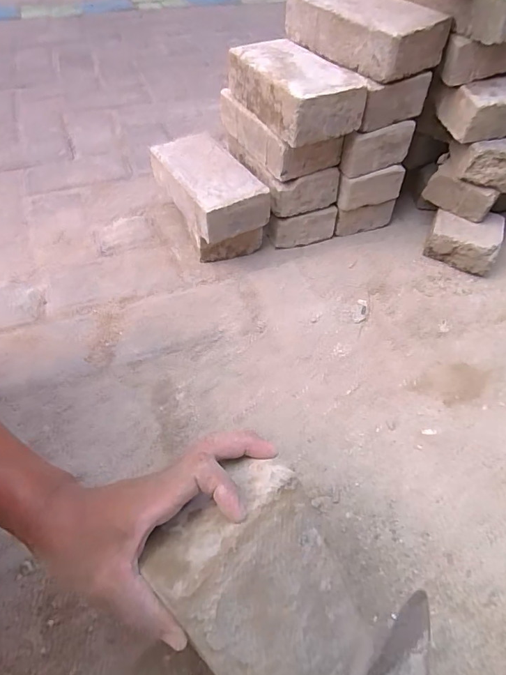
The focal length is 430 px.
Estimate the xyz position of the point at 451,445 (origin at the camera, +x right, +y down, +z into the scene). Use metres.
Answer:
(0.231, 0.124, 0.518)

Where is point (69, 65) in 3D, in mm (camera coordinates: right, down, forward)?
(-513, -759, 1140)

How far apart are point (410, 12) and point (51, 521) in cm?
65.4

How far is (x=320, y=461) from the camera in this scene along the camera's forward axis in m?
0.50

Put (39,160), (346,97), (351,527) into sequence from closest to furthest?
(351,527) < (346,97) < (39,160)

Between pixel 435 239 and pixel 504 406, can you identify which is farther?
pixel 435 239

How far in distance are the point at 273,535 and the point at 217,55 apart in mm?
1212

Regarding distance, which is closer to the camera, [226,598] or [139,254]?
[226,598]

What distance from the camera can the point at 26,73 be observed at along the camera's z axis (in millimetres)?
1108

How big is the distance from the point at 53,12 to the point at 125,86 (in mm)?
673

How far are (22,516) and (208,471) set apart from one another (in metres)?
0.12

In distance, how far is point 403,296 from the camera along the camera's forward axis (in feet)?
2.18

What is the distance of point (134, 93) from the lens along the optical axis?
3.414 ft

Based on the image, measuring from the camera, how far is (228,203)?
0.58 m

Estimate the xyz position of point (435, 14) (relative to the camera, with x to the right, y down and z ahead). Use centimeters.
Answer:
(22.3, -39.6, 51.4)

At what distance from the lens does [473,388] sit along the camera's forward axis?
0.57 m

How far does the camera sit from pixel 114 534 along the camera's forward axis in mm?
256

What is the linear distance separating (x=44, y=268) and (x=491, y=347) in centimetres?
67.4

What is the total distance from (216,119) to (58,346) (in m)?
0.67

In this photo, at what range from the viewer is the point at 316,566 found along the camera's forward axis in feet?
0.99

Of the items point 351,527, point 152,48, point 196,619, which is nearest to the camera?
point 196,619

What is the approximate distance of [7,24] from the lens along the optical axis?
1315 mm

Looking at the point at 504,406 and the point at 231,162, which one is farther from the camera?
the point at 231,162
